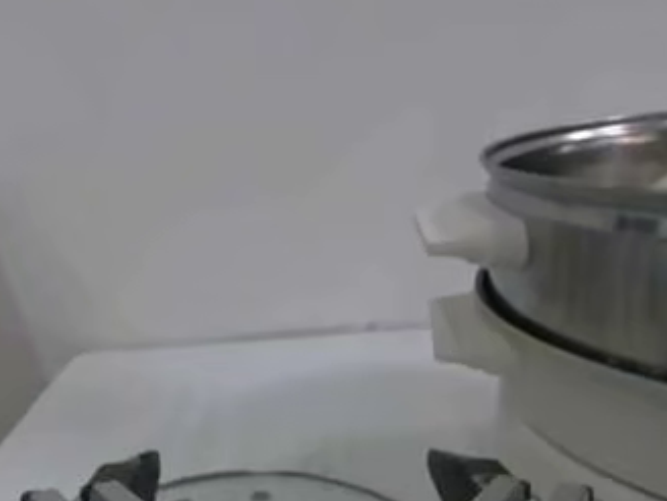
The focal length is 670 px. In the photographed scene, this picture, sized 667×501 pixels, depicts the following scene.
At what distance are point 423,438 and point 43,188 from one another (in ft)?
1.510

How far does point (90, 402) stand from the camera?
0.612 meters

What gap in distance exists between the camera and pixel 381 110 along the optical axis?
683 mm

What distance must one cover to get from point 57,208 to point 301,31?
30.8 centimetres

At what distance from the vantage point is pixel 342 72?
67.3 centimetres

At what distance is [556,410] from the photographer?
315 mm

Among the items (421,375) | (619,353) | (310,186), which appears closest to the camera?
(619,353)

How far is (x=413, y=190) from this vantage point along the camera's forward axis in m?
0.705

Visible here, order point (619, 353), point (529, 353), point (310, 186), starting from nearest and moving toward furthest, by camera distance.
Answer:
point (619, 353), point (529, 353), point (310, 186)

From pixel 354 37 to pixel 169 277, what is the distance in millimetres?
307

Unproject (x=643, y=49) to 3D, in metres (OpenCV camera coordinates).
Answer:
(0.283, -0.182, 0.672)

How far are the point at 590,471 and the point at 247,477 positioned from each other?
241mm

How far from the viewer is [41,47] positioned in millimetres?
651

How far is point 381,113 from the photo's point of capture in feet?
2.244

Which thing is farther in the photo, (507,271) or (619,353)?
(507,271)

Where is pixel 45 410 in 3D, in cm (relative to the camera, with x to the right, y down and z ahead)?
(-27.5, 15.1, 60.3)

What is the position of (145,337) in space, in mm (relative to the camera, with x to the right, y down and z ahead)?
(-212, 97, 731)

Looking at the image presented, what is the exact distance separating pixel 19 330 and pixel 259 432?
349mm

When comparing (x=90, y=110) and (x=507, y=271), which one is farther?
(x=90, y=110)

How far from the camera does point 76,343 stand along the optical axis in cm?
72.7

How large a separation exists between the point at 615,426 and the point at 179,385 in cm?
44.0

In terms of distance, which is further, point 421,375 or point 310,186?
point 310,186

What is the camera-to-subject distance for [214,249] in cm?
71.1
